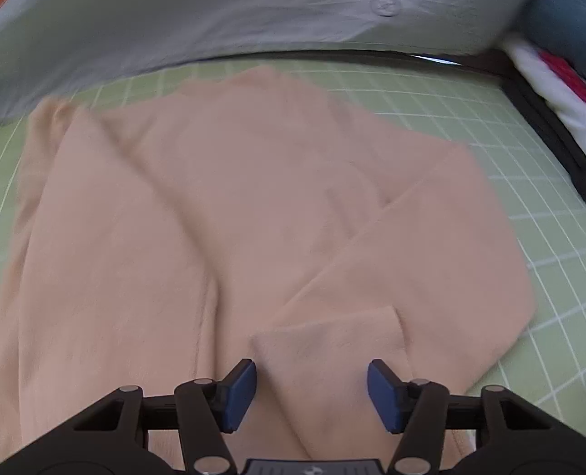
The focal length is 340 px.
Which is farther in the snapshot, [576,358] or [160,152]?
[160,152]

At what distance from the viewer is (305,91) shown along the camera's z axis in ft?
1.097

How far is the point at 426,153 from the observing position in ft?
0.948

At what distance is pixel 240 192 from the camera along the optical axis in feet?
0.785

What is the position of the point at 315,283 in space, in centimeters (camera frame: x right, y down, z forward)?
(1.2, 2.5, 17.9)

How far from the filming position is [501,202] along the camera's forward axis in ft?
0.861

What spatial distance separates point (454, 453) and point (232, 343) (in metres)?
0.131

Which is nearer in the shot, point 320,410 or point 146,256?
point 320,410

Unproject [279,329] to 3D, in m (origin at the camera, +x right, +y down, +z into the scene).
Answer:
(-0.006, 0.043, 0.153)

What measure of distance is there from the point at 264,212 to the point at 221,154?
71 mm

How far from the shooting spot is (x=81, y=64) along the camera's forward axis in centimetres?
30.9

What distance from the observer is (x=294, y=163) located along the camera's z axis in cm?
26.2

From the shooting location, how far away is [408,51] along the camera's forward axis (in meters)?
0.360

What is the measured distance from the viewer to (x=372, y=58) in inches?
16.13

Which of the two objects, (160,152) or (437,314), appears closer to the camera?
(437,314)

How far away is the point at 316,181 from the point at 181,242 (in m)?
0.113
